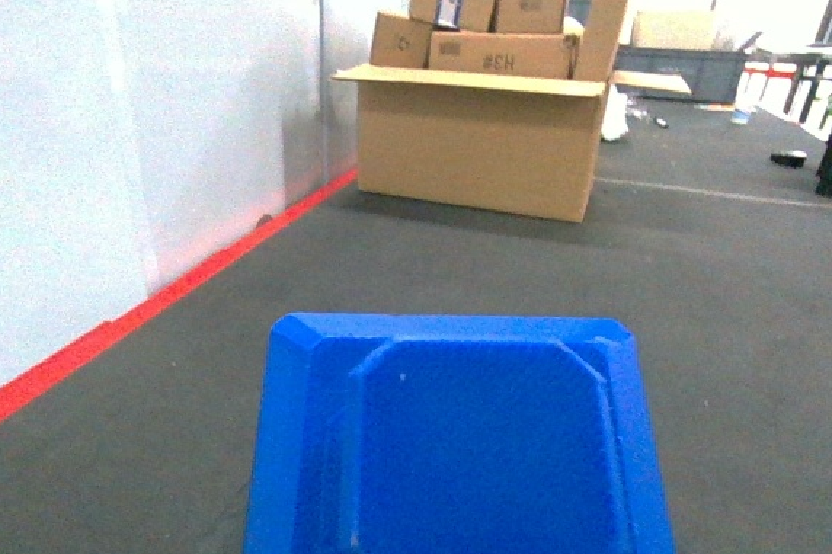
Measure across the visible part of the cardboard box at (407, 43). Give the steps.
Physical size ≈ 10.8 cm
Endpoints: (374, 38), (427, 46)
Size in pixels = √((427 - 374)² + (46 - 38)²) = 54 px
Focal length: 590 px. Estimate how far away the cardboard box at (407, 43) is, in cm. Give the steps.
Distance = focal length · physical size / size in pixels = 590 · 10.8 / 54 = 118.0 cm
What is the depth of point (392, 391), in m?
0.065
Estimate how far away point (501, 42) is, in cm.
105.2
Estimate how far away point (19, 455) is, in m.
0.522
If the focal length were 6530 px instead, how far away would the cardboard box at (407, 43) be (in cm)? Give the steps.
Distance = focal length · physical size / size in pixels = 6530 · 10.8 / 54 = 1306.0 cm
